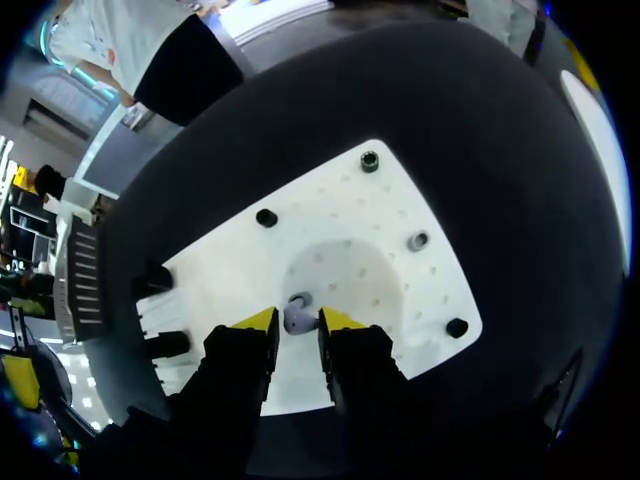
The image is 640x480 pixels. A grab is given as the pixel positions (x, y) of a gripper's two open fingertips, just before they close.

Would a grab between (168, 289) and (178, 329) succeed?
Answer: No

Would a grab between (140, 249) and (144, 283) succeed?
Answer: No

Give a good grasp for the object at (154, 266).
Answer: [[149, 257], [166, 316]]

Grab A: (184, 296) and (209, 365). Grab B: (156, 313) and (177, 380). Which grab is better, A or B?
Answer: B

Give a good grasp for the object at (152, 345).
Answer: [[162, 324], [178, 368]]

